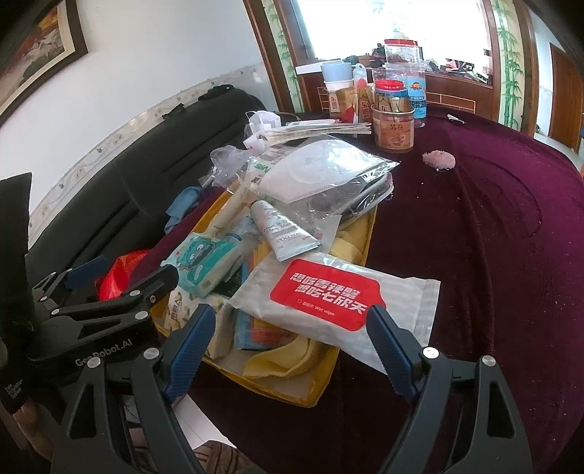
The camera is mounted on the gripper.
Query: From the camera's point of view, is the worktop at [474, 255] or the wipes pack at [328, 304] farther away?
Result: The worktop.
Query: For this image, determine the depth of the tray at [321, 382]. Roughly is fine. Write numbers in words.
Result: Thirteen centimetres.
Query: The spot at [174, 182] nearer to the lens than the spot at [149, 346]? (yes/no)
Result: No.
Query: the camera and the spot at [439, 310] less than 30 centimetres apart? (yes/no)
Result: Yes.
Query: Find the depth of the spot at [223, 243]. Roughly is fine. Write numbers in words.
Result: Twenty centimetres.
